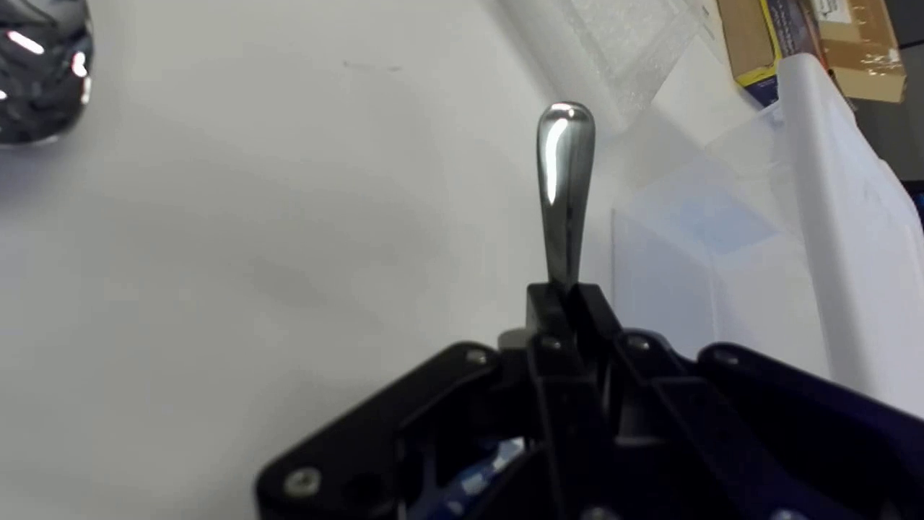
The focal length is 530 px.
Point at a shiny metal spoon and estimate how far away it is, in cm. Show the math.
Location: (566, 123)
Edge pixels: (540, 196), (587, 199)
Size in pixels = sqrt((587 - 540)^2 + (199 - 196)^2) = 47 px
Actual size: about 1.6 cm
Distance from the camera = focal length * actual size / size in pixels = 530 * 1.6 / 47 = 18.0 cm
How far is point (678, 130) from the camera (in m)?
0.455
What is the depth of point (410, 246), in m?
0.222
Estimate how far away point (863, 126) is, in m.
1.161
